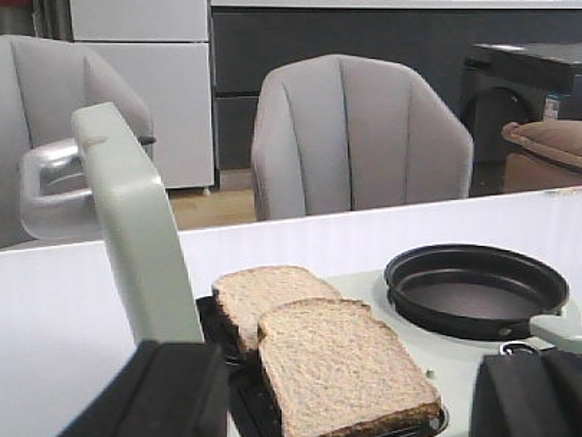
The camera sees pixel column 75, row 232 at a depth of 0.4m.
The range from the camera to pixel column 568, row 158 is 1.8m.
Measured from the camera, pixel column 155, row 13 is 3.2m away.
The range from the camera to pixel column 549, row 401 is 0.1m.
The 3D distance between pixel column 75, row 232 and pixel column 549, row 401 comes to 0.3m.
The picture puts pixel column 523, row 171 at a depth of 1.9m.
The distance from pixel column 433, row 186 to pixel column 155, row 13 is 2.1m.
